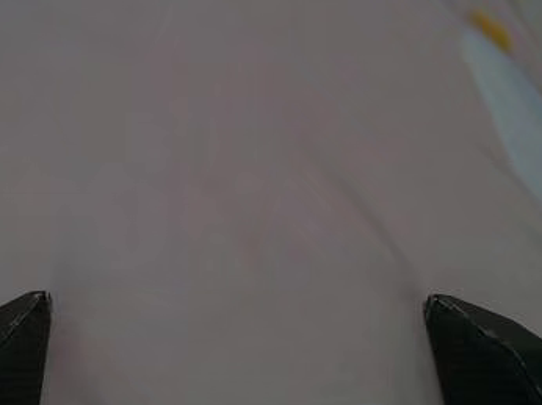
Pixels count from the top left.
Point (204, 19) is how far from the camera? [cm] About 15 centimetres.
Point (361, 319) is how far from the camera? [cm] About 12 centimetres.
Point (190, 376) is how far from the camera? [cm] About 10 centimetres.
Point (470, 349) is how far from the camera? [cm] About 10 centimetres.
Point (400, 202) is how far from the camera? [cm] About 13 centimetres.
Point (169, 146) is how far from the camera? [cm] About 13 centimetres.
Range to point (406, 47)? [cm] About 16 centimetres.
